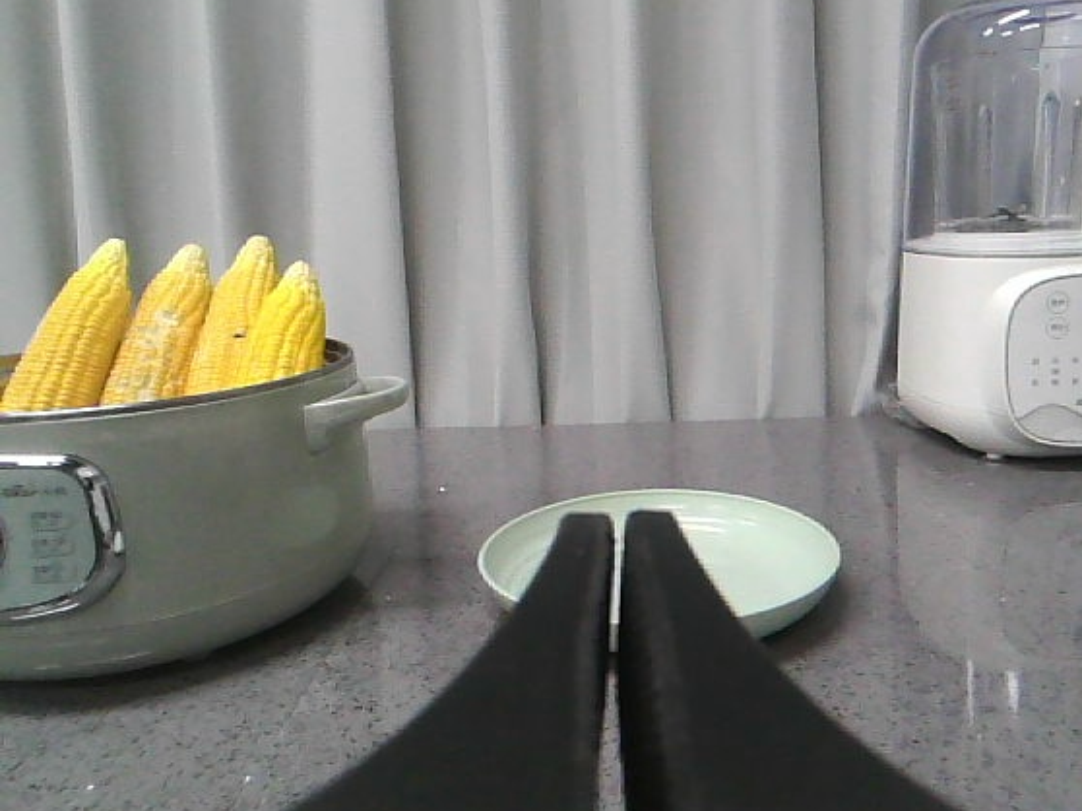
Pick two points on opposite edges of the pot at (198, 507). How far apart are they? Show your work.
Real size ≈ 11.9 cm
Opposite edges: (174, 400), (228, 641)
Size in pixels = sqrt((228 - 174)^2 + (641 - 400)^2) = 247 px
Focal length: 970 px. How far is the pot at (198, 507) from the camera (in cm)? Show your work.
Distance = focal length * real size / size in pixels = 970 * 11.9 / 247 = 46.7 cm
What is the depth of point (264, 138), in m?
0.913
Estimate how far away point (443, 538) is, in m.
0.641
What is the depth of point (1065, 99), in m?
0.777
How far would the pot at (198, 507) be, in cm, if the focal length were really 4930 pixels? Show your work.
Distance = focal length * real size / size in pixels = 4930 * 11.9 / 247 = 237.5 cm
